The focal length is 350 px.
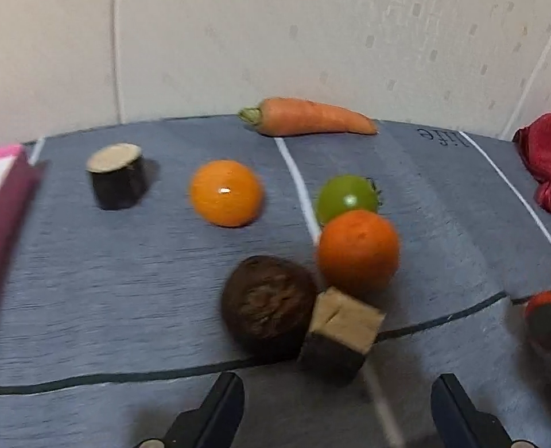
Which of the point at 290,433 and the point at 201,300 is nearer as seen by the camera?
the point at 290,433

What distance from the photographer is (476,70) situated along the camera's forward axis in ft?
0.911

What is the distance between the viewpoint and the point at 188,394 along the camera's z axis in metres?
0.123

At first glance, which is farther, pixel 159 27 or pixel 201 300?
pixel 159 27

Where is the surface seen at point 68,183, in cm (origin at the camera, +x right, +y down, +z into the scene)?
(-14.2, -3.3, 21.0)

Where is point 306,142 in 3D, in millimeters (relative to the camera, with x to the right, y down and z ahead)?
(21, -61, 261)

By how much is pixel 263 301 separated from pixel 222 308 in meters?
0.018

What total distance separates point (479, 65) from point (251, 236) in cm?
27.4

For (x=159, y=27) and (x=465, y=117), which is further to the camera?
(x=465, y=117)

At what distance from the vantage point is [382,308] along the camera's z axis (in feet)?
0.520

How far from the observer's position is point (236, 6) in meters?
0.221

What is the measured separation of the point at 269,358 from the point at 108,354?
0.070 metres

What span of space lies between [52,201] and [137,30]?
13.1 cm

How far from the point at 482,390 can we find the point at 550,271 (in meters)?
0.126

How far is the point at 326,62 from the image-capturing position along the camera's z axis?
0.865 feet

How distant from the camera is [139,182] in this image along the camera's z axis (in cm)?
19.8

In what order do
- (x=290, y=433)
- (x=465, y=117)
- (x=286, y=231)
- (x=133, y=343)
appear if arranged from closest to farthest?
1. (x=290, y=433)
2. (x=133, y=343)
3. (x=286, y=231)
4. (x=465, y=117)

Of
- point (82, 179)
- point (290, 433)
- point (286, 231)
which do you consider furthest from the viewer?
point (82, 179)

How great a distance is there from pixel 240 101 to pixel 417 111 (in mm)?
164

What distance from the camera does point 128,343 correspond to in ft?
0.446

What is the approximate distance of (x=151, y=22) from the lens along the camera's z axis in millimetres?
216

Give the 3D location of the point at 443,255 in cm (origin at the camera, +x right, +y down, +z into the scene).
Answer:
(9.6, 1.6, 18.5)

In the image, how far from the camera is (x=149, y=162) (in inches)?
9.04
